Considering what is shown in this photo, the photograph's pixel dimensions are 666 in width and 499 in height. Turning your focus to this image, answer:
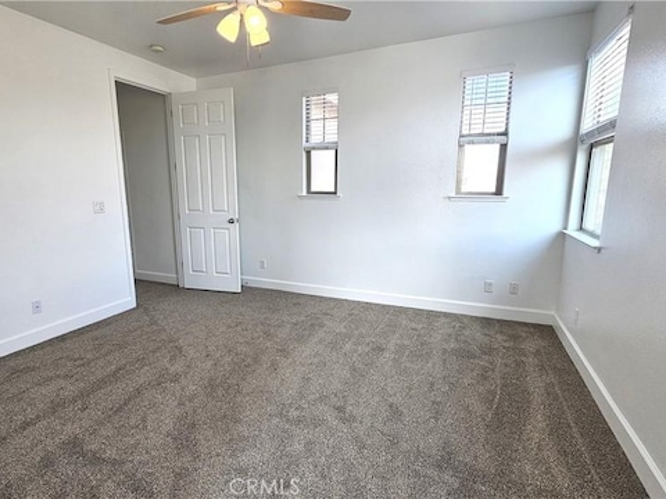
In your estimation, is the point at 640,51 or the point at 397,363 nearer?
the point at 640,51

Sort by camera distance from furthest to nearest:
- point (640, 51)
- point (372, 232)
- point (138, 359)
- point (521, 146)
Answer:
point (372, 232) > point (521, 146) > point (138, 359) > point (640, 51)

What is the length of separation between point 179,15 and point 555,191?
125 inches

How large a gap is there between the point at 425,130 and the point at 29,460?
12.2ft

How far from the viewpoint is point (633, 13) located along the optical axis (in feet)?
7.24

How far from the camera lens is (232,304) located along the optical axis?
12.7 feet

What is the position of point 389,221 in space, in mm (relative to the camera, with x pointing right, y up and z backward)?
(554, 293, -3827)

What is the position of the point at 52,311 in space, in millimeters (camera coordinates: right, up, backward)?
(-2413, -530, -2856)

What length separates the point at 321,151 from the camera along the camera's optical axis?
4.02 meters

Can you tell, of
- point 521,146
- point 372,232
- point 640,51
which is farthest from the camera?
point 372,232

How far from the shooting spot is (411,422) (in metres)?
2.05

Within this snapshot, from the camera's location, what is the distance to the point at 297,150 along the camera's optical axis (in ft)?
13.2

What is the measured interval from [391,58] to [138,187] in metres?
3.43

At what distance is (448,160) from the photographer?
11.6ft

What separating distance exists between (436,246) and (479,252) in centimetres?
39

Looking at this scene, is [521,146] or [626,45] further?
[521,146]

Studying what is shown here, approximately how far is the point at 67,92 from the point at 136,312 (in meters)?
2.11

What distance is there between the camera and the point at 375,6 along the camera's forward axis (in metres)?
2.72

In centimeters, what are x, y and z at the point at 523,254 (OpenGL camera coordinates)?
(169, -4, -348)

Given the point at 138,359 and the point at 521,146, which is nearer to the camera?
the point at 138,359

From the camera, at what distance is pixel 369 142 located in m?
3.75

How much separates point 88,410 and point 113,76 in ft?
9.63

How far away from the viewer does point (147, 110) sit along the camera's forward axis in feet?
14.0
